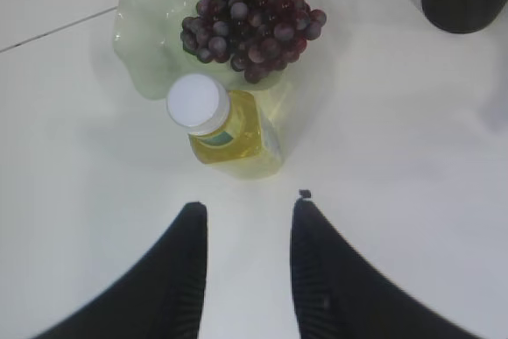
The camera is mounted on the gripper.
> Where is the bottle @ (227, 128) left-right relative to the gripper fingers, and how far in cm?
1.4 centimeters left.
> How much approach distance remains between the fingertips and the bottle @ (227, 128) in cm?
18.9 centimeters.
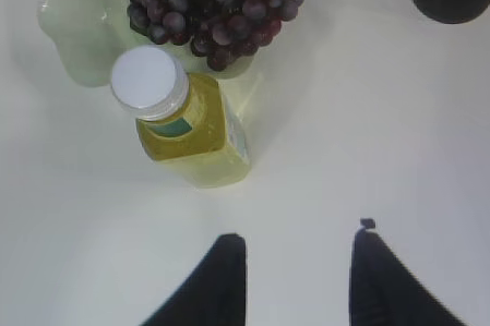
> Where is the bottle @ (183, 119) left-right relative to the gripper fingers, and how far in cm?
6.9 centimeters left.
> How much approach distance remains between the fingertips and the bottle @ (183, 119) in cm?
21.2 centimeters.
